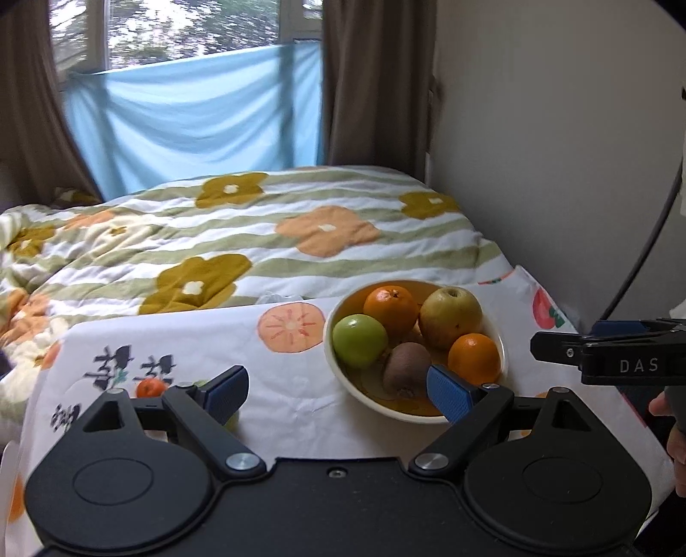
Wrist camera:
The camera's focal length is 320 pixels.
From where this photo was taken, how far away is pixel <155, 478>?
Roughly 5.0cm.
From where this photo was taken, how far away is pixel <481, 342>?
Roughly 28.3cm.
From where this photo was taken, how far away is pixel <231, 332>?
Roughly 36.6cm.
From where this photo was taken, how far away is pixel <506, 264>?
Roughly 75.3cm.
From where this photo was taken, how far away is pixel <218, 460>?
Roughly 6.1cm.
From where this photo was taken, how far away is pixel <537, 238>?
Roughly 87.5cm.
